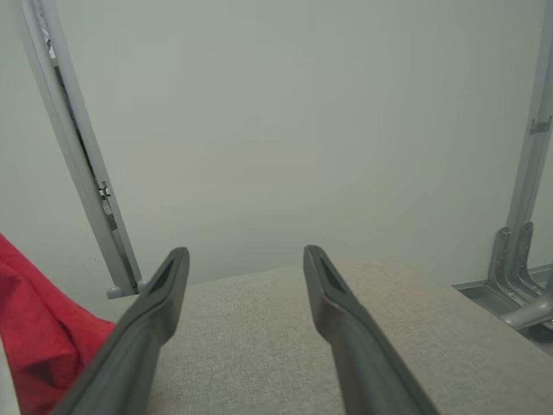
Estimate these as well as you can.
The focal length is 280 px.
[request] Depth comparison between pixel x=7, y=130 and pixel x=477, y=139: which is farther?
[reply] pixel x=477, y=139
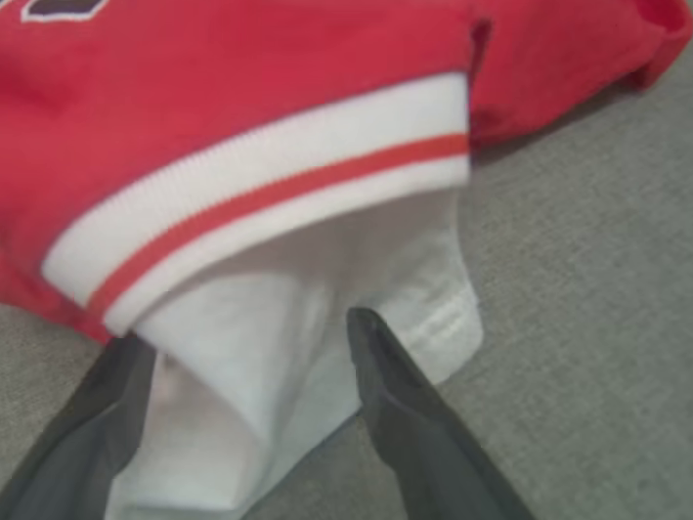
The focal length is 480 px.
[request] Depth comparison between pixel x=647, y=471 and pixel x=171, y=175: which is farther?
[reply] pixel x=647, y=471
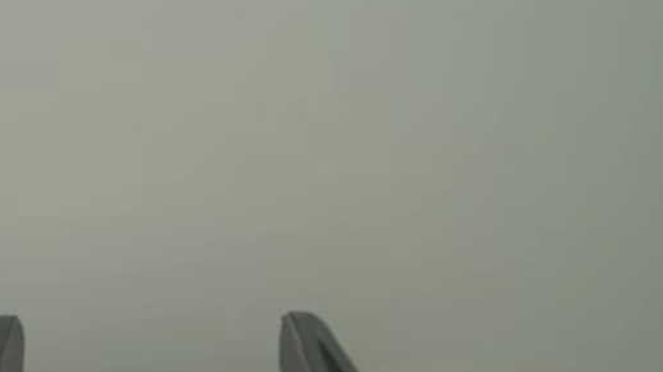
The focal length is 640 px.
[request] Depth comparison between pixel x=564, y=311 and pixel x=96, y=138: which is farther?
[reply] pixel x=564, y=311
